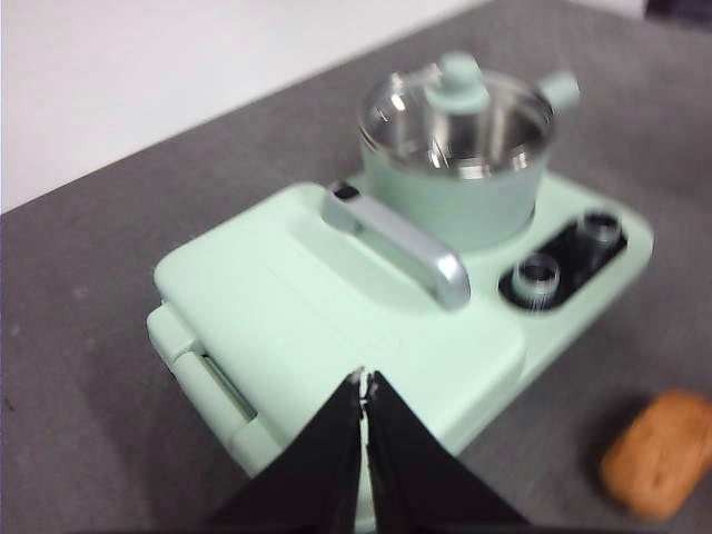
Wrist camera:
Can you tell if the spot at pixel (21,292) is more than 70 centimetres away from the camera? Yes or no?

No.

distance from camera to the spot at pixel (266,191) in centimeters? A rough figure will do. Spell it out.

Fifty-nine centimetres.

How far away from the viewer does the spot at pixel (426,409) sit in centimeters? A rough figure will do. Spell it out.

Thirty centimetres.

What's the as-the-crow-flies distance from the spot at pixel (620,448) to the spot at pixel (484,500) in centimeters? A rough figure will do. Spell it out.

Thirty centimetres.

